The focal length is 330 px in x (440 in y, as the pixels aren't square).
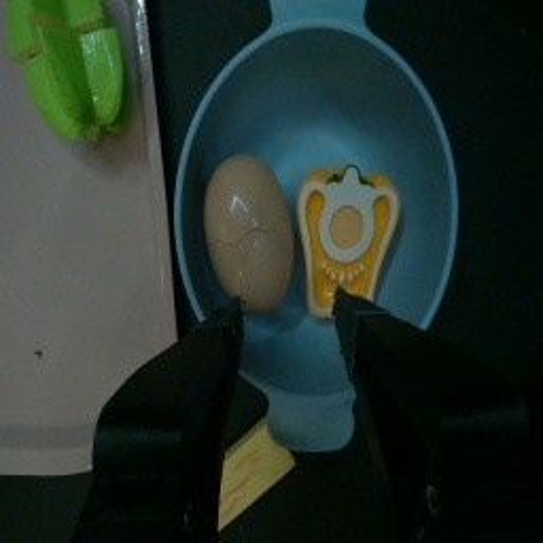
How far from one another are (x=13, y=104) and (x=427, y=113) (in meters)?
0.225

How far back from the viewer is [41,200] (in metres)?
0.196

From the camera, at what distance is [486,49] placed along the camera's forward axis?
0.183 m

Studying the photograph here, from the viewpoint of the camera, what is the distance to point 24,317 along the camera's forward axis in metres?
0.201

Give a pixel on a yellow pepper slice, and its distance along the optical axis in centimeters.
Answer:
(340, 240), 16.4 centimeters

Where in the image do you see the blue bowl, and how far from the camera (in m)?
[404, 128], 0.154 m

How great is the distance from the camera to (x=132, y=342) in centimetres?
19.7

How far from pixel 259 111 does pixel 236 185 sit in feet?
0.132

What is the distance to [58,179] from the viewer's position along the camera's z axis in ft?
0.640

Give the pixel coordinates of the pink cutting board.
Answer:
(75,276)

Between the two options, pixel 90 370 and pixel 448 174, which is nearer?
pixel 448 174

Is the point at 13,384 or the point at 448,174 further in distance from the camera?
the point at 13,384

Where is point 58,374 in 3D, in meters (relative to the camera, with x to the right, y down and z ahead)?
(-0.131, 0.048, 0.201)

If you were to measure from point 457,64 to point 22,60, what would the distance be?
0.228 meters

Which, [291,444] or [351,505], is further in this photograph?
[351,505]

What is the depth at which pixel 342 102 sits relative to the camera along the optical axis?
0.170m

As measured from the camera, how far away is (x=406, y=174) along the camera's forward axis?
16.4 cm

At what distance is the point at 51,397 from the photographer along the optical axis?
202mm

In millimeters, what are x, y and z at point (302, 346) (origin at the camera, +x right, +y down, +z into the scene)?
(15, 30, 175)

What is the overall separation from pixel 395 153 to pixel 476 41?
0.075 metres
